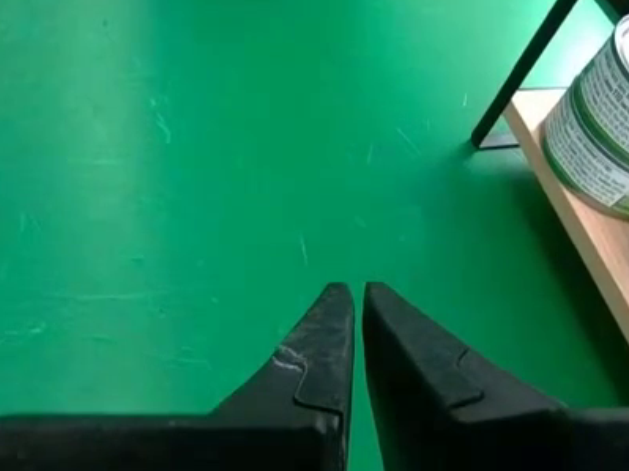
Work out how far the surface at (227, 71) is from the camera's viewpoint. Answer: The depth is 32.6 centimeters.
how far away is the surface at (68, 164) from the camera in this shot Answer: Somewhere near 27.0 centimeters.
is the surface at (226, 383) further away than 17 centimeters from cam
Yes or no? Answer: yes
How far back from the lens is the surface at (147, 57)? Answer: Around 31.9 centimeters.
